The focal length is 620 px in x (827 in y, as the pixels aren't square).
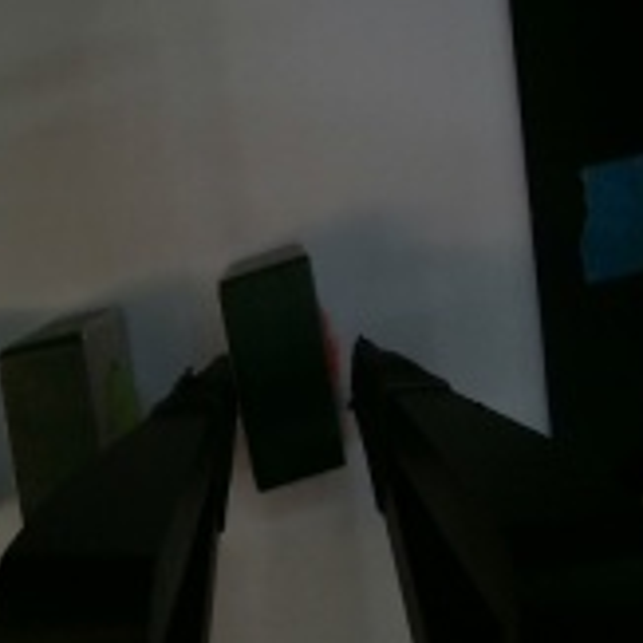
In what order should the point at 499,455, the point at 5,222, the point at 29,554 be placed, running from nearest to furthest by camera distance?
the point at 29,554
the point at 499,455
the point at 5,222

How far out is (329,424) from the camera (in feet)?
0.462

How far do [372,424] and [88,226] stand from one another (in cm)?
9.0

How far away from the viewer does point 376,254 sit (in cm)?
17.2

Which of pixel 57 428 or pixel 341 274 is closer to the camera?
pixel 57 428

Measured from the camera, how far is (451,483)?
0.091 meters

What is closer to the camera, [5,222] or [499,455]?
[499,455]

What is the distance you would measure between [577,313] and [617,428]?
0.027 metres

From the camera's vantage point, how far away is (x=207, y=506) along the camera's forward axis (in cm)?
11.6

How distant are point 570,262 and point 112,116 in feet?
0.425

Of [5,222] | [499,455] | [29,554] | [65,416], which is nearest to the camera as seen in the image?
[29,554]

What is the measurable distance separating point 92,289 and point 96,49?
1.94 inches

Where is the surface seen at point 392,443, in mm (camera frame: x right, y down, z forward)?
(13, 17, 118)

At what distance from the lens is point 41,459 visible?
133 millimetres

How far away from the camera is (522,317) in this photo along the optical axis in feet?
0.579

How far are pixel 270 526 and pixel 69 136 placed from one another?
99mm

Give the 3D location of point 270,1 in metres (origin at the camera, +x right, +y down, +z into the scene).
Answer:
(-0.014, -0.064, 0.164)

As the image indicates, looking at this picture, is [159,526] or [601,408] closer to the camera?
[159,526]

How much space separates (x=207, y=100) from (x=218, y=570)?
99 millimetres

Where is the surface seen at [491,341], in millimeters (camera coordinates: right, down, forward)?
(47, 4, 177)

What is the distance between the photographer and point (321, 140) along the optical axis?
168 millimetres

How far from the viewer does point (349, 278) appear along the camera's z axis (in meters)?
0.172

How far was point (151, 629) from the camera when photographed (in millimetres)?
70
